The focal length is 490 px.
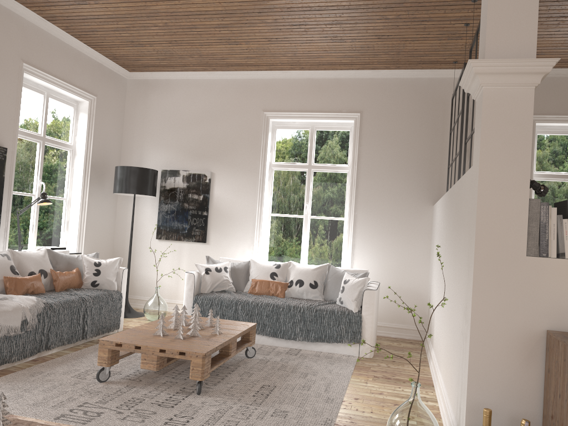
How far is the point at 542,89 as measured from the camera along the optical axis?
5.43 m

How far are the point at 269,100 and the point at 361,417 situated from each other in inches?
163

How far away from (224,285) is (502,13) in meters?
3.71

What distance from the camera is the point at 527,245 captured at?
7.60ft

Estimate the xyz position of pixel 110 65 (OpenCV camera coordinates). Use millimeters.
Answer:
(-2180, -1846, 6167)

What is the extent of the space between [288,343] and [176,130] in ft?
10.5

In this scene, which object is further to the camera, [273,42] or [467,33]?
[273,42]

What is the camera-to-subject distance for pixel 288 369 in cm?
401

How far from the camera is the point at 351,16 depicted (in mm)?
4436

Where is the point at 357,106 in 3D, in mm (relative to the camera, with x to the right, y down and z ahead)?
(880, -1278, 5889)

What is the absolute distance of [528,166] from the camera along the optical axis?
2326mm

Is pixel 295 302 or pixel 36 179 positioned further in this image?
pixel 36 179

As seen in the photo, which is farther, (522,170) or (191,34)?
(191,34)

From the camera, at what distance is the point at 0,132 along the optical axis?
4.60 metres

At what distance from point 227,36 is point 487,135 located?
136 inches

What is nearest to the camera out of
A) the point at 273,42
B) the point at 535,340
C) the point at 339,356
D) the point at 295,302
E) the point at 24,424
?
the point at 24,424

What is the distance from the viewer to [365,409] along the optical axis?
321 cm

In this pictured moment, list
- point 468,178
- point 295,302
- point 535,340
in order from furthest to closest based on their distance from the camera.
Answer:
point 295,302 > point 468,178 > point 535,340

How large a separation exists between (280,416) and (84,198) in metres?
4.02

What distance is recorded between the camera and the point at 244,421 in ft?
9.34

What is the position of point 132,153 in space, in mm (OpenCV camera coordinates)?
(-2019, -793, 6545)

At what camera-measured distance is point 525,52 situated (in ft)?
7.73

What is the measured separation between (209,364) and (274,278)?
2.04m
